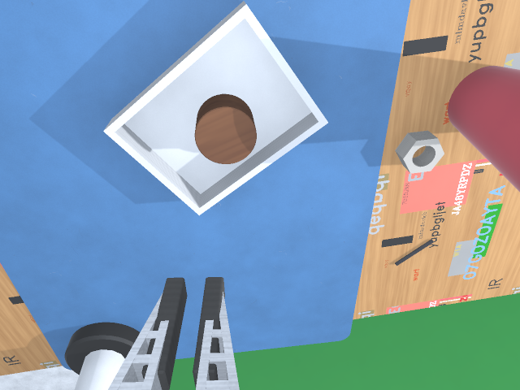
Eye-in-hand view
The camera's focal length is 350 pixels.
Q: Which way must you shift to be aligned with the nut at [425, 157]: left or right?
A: Right
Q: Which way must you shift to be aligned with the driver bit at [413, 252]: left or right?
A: Right
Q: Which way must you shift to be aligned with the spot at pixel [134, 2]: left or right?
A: Left
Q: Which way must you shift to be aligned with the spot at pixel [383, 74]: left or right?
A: Right
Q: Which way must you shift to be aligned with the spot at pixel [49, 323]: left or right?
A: Left
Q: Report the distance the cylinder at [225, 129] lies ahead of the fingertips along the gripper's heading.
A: ~15.8 cm
